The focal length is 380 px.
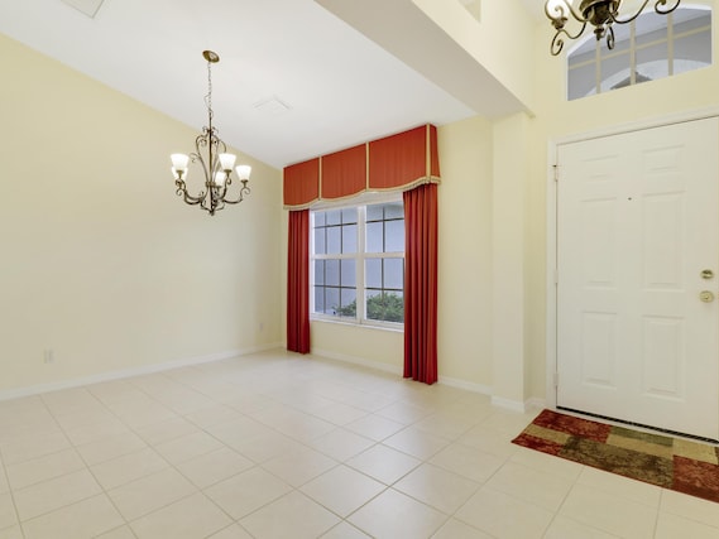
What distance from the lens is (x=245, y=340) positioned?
211 inches

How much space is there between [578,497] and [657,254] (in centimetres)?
186

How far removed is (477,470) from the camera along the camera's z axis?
2.36m

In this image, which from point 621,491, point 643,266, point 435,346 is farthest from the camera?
point 435,346

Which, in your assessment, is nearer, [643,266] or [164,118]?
[643,266]

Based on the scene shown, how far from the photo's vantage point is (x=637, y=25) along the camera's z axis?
9.76 feet

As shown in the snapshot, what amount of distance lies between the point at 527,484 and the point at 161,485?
2.13m

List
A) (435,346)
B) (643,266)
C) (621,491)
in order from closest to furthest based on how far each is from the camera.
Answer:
(621,491)
(643,266)
(435,346)

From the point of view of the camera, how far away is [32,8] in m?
3.08

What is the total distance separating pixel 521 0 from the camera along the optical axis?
314 centimetres

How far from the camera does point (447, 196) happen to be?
3.97 meters

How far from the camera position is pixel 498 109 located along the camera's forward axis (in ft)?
10.7

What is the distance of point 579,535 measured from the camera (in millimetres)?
1803

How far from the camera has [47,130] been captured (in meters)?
3.69

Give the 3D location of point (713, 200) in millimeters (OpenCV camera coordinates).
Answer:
(2410, -475, 2675)

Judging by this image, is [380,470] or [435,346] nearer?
[380,470]

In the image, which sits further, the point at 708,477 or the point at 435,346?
the point at 435,346

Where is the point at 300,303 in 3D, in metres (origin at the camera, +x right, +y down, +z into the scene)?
(-0.87, 0.49, 5.37)

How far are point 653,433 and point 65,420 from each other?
15.1 ft

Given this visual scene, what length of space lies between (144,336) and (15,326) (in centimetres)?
118

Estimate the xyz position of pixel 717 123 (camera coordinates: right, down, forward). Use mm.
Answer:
(2433, -1000, 2673)

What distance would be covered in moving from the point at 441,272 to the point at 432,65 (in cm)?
207

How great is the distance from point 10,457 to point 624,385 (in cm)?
445
